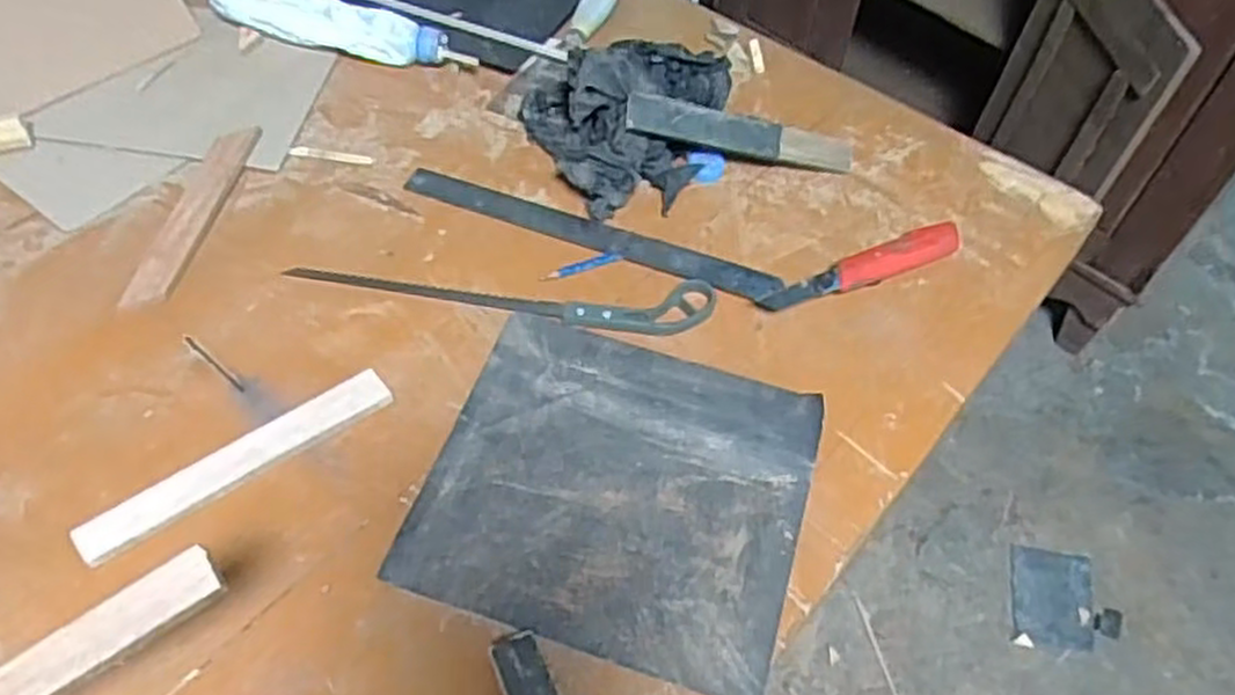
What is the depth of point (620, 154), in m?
0.72
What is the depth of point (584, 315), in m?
0.67
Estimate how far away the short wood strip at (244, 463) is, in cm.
58.7
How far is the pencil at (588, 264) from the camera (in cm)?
70.4
